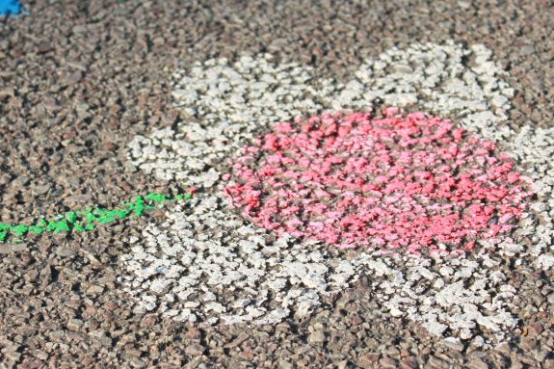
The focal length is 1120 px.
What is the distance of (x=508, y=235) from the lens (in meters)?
1.61

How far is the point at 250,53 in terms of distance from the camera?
6.57ft

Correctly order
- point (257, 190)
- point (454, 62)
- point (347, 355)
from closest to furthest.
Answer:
point (347, 355), point (257, 190), point (454, 62)

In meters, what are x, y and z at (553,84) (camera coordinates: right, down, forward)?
(0.47, -0.17, 1.93)

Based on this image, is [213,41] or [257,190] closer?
[257,190]

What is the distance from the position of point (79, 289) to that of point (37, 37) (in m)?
0.69

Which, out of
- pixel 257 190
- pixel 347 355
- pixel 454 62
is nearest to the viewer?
pixel 347 355

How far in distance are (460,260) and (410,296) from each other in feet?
0.35

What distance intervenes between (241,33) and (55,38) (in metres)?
0.34

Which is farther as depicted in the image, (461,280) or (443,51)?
(443,51)

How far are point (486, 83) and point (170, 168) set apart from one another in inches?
22.8

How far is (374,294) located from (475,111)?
1.60 feet

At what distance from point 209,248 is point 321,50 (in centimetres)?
57

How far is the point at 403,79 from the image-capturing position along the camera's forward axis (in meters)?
1.94

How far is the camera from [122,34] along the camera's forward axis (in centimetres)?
205

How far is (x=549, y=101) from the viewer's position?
189cm

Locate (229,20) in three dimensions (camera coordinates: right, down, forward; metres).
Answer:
(-0.09, -0.31, 2.09)

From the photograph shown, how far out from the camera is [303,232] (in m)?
1.61

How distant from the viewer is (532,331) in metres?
1.45

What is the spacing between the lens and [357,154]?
69.3 inches

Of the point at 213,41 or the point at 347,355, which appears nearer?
the point at 347,355

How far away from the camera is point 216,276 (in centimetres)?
153

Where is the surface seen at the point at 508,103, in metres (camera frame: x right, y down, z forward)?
(0.38, -0.13, 1.88)
